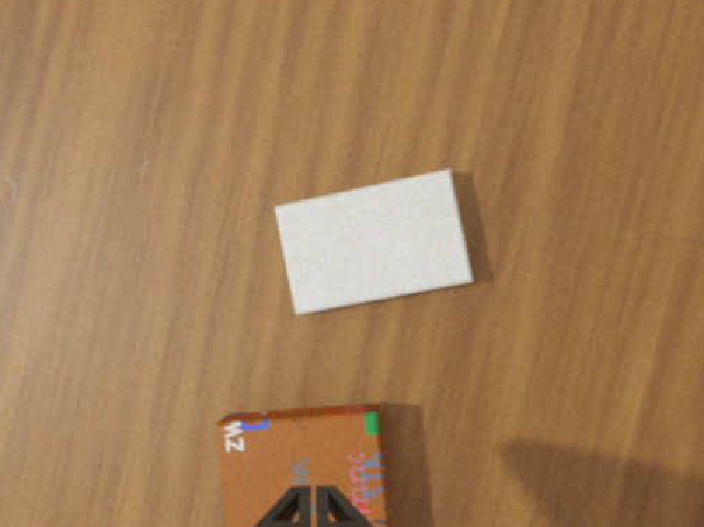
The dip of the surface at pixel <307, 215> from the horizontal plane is 0 deg.
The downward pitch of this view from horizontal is 85 deg.
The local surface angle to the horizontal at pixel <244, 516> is 0 deg.
